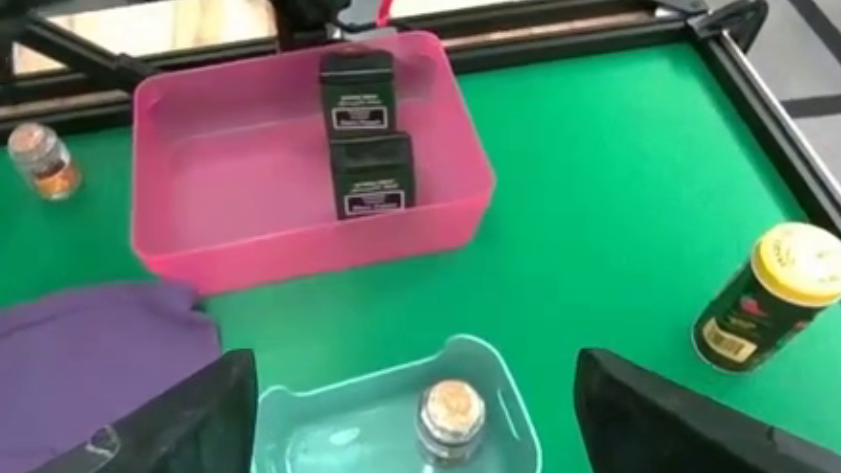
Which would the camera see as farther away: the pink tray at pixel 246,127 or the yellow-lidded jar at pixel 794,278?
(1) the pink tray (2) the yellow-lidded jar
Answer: (1)
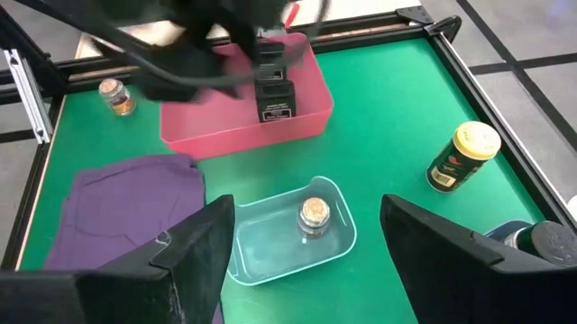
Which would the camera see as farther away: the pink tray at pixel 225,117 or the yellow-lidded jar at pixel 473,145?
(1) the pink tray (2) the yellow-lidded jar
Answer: (1)
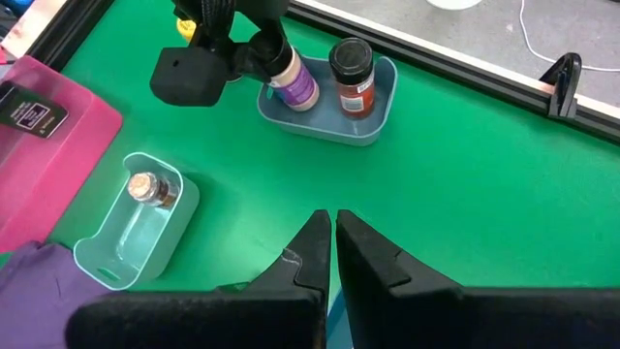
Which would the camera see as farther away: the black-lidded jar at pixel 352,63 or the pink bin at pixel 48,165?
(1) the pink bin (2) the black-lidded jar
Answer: (1)
